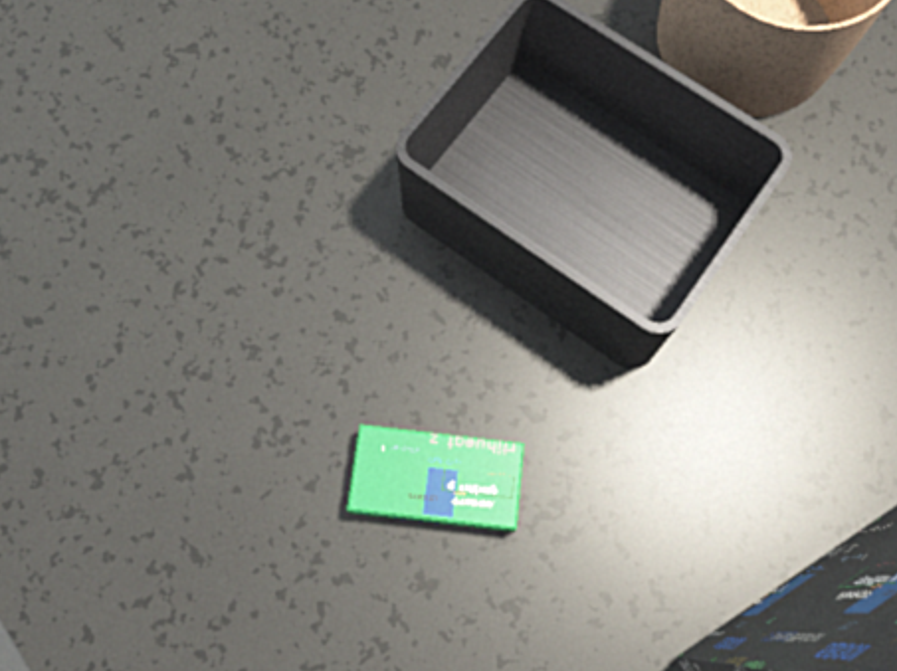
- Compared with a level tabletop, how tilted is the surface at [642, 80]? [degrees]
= 90
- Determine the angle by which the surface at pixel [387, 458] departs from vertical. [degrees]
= 90
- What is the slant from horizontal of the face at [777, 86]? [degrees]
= 88
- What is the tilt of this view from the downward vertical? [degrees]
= 17
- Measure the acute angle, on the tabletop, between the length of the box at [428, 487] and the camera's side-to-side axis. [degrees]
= 7
